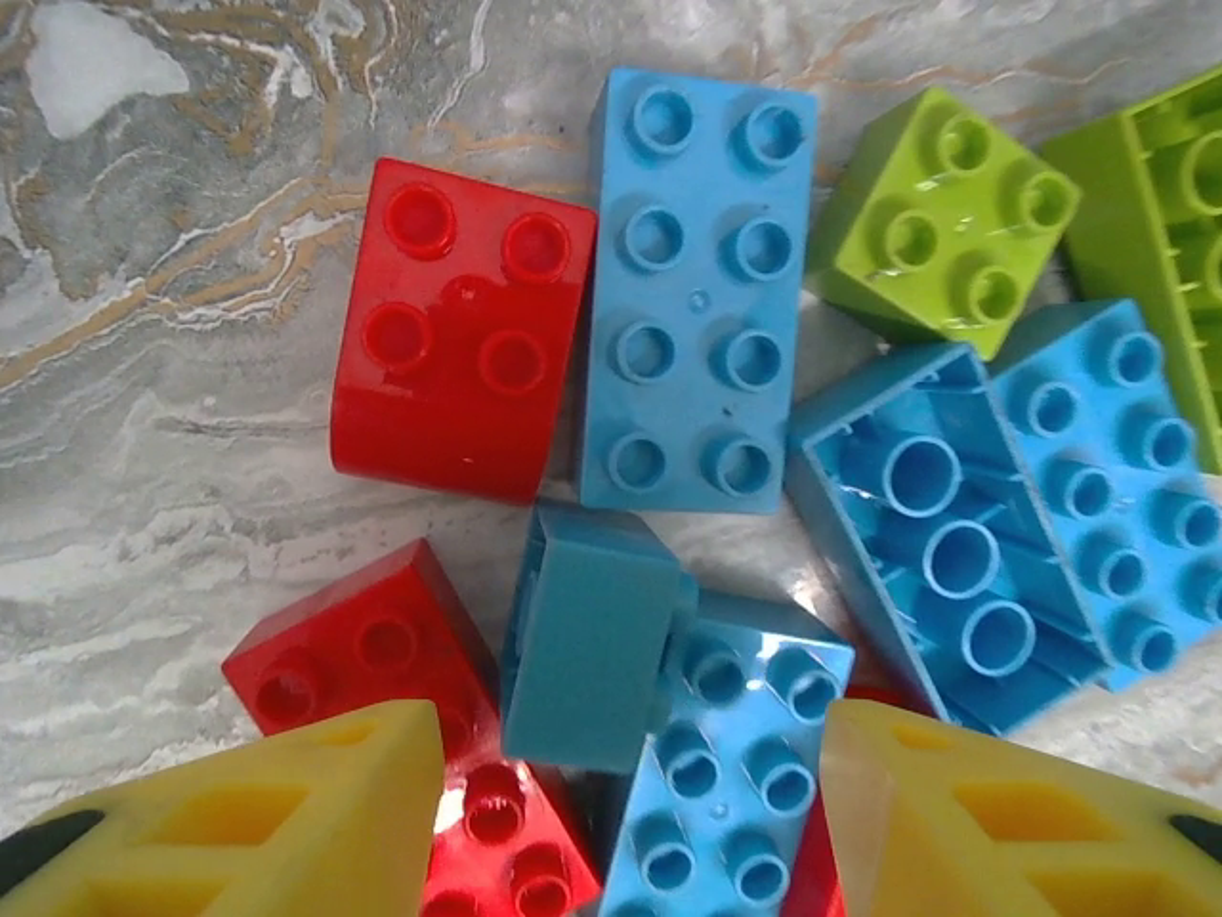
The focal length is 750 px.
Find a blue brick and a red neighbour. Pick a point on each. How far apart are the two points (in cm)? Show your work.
Blue brick: at (701, 161), depth ≈ 10.9 cm
Red neighbour: at (472, 268), depth ≈ 10.5 cm
Difference across the image ≈ 3.7 cm
Depth difference = 10.9 − 10.5 = 0.4 cm
Straight-line distance = √(difference across the image² + depth difference²) = √(3.7² + 0.4²) = 3.7 cm
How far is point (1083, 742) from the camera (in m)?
0.16
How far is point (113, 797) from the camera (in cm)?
6.6
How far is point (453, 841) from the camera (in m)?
0.12
